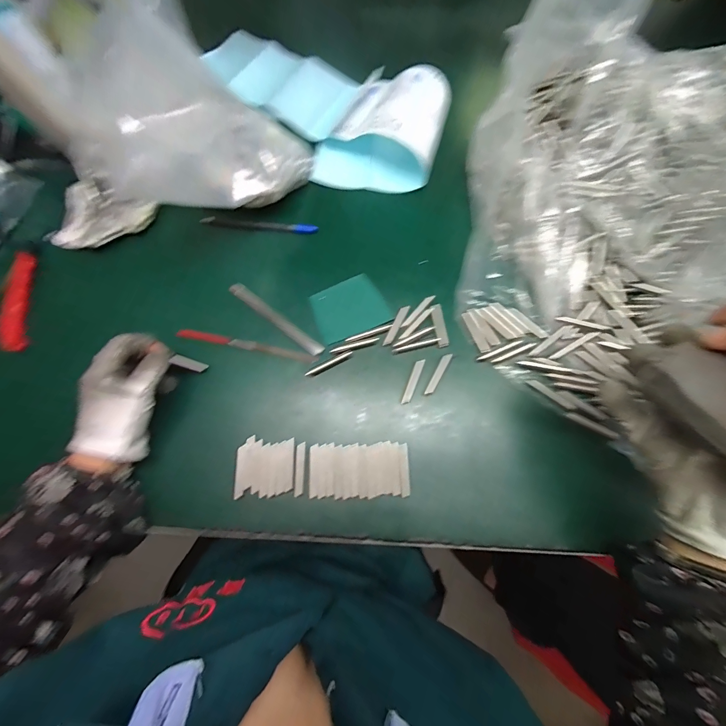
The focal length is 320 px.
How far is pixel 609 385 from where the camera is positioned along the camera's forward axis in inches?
9.50

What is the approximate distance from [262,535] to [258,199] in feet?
1.188

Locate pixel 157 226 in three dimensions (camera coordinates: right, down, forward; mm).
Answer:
(-262, -174, 413)

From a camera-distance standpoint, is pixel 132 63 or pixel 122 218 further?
pixel 122 218

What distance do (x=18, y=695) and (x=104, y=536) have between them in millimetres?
113

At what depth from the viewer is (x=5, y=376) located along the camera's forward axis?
346 millimetres

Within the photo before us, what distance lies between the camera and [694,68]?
0.375m

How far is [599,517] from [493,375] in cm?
16.0

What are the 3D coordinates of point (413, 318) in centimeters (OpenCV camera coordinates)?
(5.6, -4.9, 35.9)

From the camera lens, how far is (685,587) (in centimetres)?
22.0

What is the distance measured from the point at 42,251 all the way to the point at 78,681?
44.4cm

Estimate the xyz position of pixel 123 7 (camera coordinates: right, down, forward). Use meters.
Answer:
(-0.189, -0.280, 0.255)

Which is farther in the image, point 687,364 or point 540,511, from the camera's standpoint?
point 540,511

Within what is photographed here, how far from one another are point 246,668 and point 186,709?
1.20 inches

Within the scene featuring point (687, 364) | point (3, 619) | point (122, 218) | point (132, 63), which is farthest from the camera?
point (122, 218)

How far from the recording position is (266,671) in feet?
0.602

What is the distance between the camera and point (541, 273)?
342 mm

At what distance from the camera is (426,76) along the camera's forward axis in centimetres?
38.5

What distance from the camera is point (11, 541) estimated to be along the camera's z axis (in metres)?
0.255

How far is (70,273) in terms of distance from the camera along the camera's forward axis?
39.8 cm

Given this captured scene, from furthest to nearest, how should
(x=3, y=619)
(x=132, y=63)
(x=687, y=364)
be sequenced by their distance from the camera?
(x=132, y=63), (x=3, y=619), (x=687, y=364)

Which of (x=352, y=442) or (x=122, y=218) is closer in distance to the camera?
(x=352, y=442)

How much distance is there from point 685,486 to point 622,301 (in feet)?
0.671
